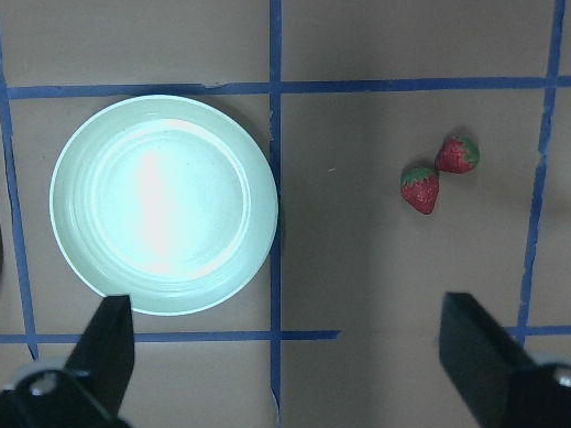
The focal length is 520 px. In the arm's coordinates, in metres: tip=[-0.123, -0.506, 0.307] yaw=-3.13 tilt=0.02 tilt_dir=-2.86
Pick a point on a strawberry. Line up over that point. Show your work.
Strawberry: at (419, 186)
Going straight down, the gripper lands at: (264, 161)
Error right in the picture ~ 0.132 m
Error up in the picture ~ -0.023 m
Picture right, in the arm's axes = (cos(yaw), sin(yaw)) = (cos(-3.13), sin(-3.13)) = (-1.000, -0.012)
Picture up, in the arm's axes = (-sin(yaw), cos(yaw)) = (0.012, -1.000)
Move = error right * picture right + error up * picture up = 0.132 * (-1.000, -0.012) + (-0.023) * (0.012, -1.000) = (-0.132, 0.021) m
Goal = tip + move = (-0.123, -0.506) + (-0.132, 0.021) = (-0.255, -0.485) m
Length of the move = sqrt((-0.132)**2 + 0.021**2) = 0.134 m
Lined up to begin with (within 0.02 m)? 0.134 >= 0.02, so no
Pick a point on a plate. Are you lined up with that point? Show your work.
Plate: at (165, 207)
Going straight down, the gripper lands at: (264, 161)
Error right in the picture ~ -0.090 m
Error up in the picture ~ -0.043 m
Picture right, in the arm's axes = (cos(yaw), sin(yaw)) = (cos(-3.13), sin(-3.13)) = (-1.000, -0.012)
Picture up, in the arm's axes = (-sin(yaw), cos(yaw)) = (0.012, -1.000)
Move = error right * picture right + error up * picture up = -0.090 * (-1.000, -0.012) + (-0.043) * (0.012, -1.000) = (0.089, 0.044) m
Goal = tip + move = (-0.123, -0.506) + (0.089, 0.044) = (-0.034, -0.462) m
Length of the move = sqrt(0.089**2 + 0.044**2) = 0.099 m
Lined up (within 0.02 m)? 0.099 >= 0.02, so no
